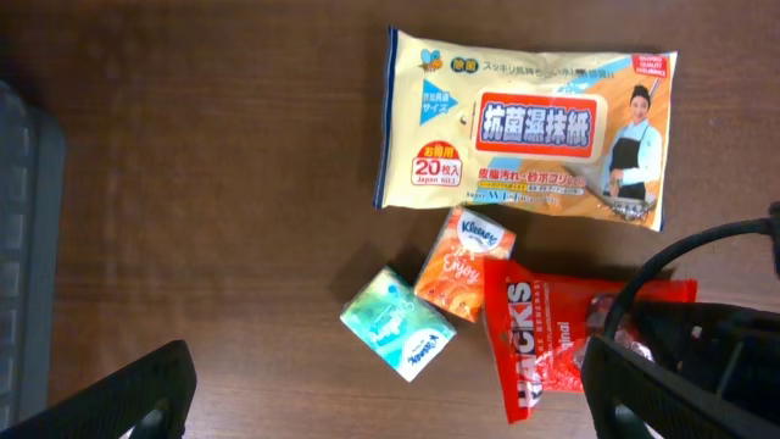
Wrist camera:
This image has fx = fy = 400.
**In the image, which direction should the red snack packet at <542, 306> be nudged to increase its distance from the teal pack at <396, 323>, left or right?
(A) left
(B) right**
B

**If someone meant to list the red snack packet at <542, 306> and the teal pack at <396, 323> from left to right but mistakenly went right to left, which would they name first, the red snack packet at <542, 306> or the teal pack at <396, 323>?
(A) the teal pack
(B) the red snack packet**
B

